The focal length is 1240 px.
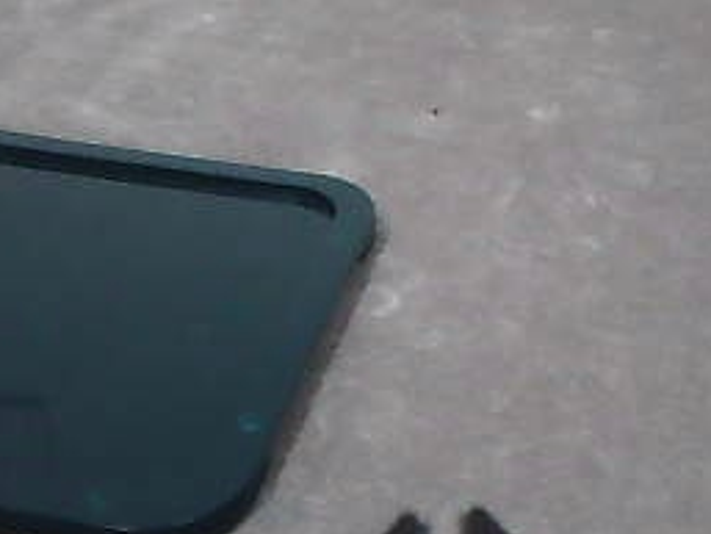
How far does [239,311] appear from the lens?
35.1 centimetres

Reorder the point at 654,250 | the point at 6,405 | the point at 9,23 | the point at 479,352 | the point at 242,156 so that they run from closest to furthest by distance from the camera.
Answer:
the point at 6,405 < the point at 479,352 < the point at 654,250 < the point at 242,156 < the point at 9,23

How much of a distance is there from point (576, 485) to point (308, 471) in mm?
65

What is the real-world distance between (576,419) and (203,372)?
98mm

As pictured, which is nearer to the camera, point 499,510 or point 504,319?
point 499,510

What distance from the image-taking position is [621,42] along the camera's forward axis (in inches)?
20.46

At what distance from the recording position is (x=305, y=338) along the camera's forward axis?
0.34m

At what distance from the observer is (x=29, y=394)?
319 mm

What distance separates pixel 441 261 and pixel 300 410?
8.0cm

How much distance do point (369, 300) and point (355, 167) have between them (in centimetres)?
7.7

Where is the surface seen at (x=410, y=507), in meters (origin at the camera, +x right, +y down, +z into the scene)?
(0.013, 0.057, 0.293)

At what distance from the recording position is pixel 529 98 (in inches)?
18.65

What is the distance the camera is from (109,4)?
536 millimetres

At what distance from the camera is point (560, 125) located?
45.5cm

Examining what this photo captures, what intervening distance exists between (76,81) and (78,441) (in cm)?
20.6

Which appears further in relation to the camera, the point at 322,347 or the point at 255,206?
the point at 255,206

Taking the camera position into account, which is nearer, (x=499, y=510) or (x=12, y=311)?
(x=499, y=510)

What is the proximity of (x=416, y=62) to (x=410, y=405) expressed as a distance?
0.21 metres

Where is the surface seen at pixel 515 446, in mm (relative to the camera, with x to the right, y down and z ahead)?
(40, 45, 310)

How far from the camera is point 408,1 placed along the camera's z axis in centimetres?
55.1

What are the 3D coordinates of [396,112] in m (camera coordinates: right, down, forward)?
(0.015, -0.058, 0.462)

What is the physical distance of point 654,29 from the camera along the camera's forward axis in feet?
1.75

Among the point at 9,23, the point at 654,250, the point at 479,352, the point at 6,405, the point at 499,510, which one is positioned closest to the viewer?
the point at 499,510
